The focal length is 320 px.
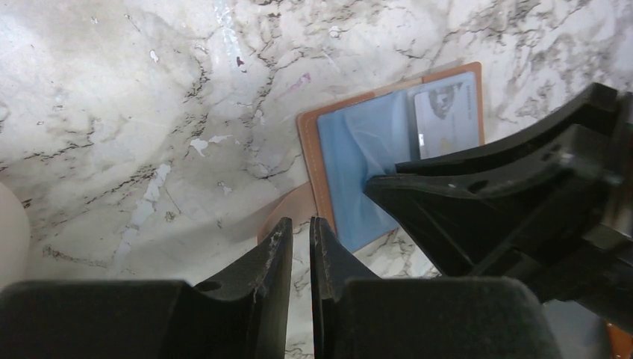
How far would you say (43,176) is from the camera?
0.427ft

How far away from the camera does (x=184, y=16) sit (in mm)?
145

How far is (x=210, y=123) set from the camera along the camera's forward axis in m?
0.161

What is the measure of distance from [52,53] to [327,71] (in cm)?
12.7

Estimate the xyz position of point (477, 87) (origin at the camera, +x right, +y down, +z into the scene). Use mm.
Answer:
(129, -78, 263)

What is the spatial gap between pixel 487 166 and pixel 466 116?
0.110 meters

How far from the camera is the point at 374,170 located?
0.722ft

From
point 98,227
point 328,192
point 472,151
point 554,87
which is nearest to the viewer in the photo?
point 98,227

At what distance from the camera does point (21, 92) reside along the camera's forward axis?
0.400 feet

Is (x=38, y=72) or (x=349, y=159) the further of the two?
(x=349, y=159)

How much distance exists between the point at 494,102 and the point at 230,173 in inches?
9.50

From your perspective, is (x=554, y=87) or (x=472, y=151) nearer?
(x=472, y=151)

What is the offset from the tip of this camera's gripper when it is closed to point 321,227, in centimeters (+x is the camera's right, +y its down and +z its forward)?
(0.8, -0.2, -2.4)

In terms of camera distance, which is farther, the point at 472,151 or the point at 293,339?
the point at 293,339

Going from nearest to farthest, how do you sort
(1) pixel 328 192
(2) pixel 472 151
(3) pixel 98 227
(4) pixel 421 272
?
(3) pixel 98 227
(2) pixel 472 151
(1) pixel 328 192
(4) pixel 421 272

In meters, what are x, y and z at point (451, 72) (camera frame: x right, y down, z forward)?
(0.101, -0.084, 0.246)

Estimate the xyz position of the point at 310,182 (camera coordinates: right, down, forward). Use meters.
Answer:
(-0.005, 0.000, 0.199)

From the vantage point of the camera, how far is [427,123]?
0.235 metres

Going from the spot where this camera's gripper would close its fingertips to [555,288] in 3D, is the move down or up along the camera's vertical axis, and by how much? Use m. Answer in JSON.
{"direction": "down", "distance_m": 0.023}

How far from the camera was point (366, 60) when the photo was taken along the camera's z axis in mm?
203

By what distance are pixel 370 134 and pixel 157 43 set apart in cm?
13.1

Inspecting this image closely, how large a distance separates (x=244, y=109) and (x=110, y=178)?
70mm

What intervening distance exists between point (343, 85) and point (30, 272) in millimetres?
179

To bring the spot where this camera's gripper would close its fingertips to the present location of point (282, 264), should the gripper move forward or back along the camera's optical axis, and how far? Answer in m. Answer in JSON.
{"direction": "back", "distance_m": 0.053}

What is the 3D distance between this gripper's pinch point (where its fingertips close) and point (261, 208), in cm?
4.5

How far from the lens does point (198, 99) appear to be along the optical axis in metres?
0.155

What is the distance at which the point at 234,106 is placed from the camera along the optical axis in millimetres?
165
